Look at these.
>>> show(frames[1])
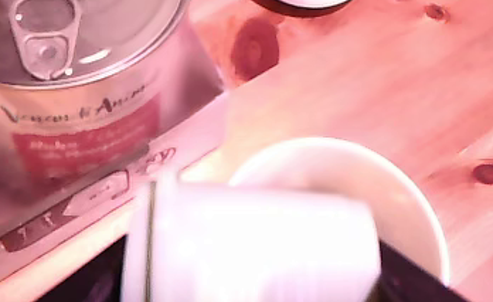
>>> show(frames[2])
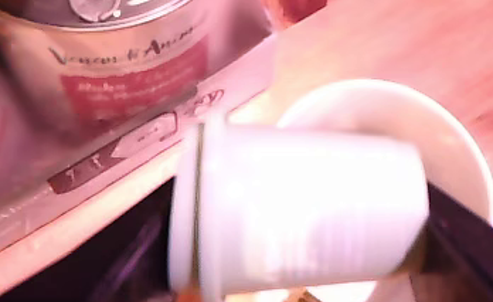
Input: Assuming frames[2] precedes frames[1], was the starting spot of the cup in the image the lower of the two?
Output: No.
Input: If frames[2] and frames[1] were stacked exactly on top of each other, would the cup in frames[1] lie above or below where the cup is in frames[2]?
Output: Below.
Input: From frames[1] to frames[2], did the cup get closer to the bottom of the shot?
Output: No.
